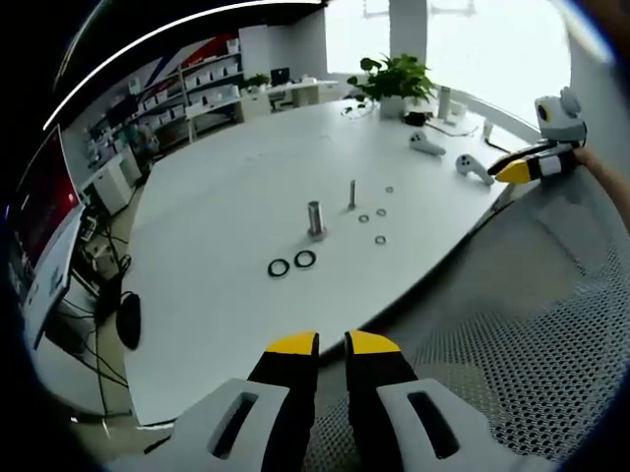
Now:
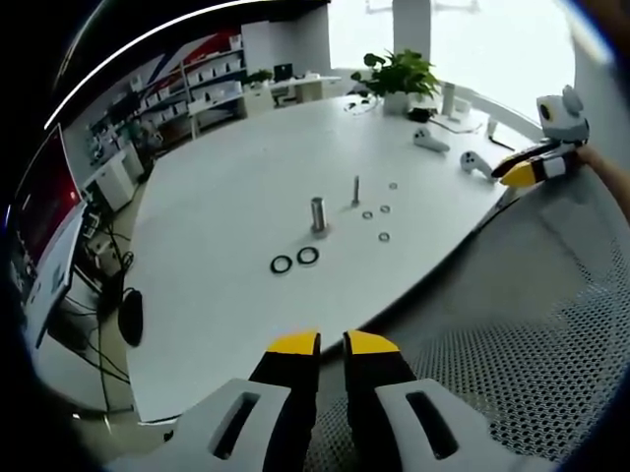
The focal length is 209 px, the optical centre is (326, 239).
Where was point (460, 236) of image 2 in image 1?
[456, 238]
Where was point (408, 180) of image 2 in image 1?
[403, 184]
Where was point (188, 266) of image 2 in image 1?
[186, 270]
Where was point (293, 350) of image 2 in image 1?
[292, 350]
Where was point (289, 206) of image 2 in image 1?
[286, 209]
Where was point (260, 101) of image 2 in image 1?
[257, 106]
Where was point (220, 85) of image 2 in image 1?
[218, 88]
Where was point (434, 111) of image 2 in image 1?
[430, 115]
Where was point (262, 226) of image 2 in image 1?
[259, 230]
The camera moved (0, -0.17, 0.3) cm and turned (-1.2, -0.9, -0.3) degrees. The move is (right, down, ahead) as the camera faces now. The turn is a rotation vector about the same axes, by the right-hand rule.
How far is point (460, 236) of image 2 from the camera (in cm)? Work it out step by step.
Same point in image 1: (456, 238)
Lens distortion: too large to triangulate
Depth by eye ~ 33.4 cm
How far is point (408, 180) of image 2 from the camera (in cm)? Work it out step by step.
Same point in image 1: (403, 184)
Lens distortion: too large to triangulate
Depth by eye ~ 45.6 cm
